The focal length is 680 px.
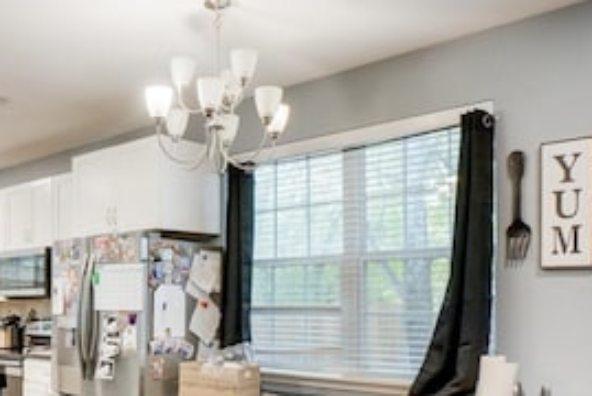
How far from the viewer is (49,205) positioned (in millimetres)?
5348

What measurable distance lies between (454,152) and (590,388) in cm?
133

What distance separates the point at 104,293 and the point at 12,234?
193cm

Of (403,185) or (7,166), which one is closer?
(403,185)

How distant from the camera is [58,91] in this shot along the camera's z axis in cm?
435

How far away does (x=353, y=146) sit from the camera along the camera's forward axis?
423 cm

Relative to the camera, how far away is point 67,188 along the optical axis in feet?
16.2

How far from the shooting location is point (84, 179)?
182 inches

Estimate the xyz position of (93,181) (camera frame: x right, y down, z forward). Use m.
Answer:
(-1.39, -0.12, 4.57)

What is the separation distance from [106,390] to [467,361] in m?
2.15

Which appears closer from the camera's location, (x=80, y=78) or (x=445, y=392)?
(x=445, y=392)

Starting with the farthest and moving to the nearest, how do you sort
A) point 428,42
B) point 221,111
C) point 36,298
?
point 36,298 → point 428,42 → point 221,111

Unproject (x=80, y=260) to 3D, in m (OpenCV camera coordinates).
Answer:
(-1.47, 0.42, 4.46)

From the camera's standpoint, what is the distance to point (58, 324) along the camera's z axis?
4.49 metres

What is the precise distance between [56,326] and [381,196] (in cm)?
234

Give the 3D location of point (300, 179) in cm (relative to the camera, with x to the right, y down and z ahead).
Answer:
(0, -10, 445)

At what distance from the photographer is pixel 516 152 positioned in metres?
3.69

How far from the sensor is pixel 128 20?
339cm

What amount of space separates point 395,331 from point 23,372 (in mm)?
2954

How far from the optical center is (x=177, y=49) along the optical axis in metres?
3.79

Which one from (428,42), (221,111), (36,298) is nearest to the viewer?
(221,111)

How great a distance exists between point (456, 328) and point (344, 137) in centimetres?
132

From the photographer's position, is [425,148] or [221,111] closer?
[221,111]
